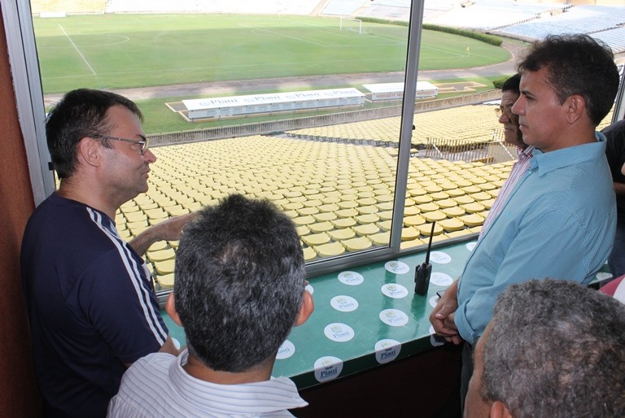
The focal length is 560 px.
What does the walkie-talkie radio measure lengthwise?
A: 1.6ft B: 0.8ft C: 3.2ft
B: 0.8ft
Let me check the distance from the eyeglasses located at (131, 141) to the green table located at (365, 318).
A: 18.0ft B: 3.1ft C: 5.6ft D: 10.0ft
B: 3.1ft
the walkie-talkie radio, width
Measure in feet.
0.2ft.
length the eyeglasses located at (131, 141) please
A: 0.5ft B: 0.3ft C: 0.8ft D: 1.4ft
A: 0.5ft
